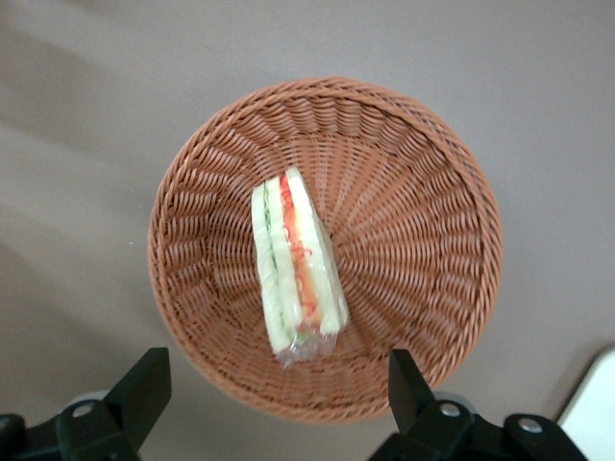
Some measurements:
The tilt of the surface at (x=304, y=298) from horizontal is 40°.
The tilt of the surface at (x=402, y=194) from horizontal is 6°.
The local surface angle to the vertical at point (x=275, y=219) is 45°.
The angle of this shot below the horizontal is 81°.
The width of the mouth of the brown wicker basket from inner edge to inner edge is 27 centimetres.
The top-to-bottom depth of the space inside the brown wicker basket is 4 centimetres.
